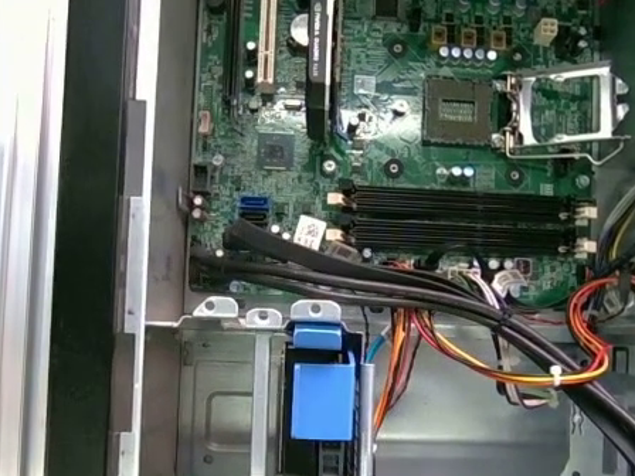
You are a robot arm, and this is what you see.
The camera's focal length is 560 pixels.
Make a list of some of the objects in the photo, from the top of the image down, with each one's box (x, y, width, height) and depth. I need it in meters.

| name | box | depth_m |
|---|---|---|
| orange and yellow wire | [373, 310, 37, 124] | 0.280 |
| blue plastic latch | [292, 323, 51, 28] | 0.190 |
| blue plastic latch | [291, 361, 65, 80] | 0.193 |

